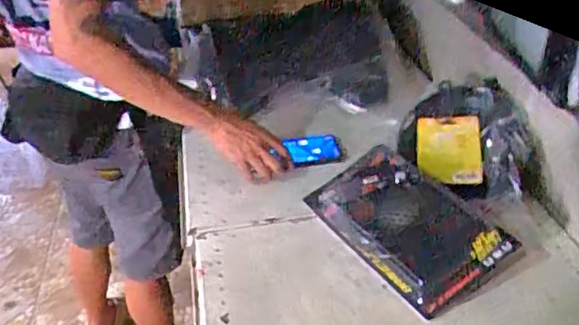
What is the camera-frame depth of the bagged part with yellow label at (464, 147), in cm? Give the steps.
Edges: (396, 147), (531, 147)
True size parallel to the image plane ≈ 21.8 cm
Size in the image = 531 − 396 = 135 px
Focal length ≈ 580 px
Distance from the camera = focal length × true size / size in the image = 580 × 21.8 / 135 = 93.7 cm
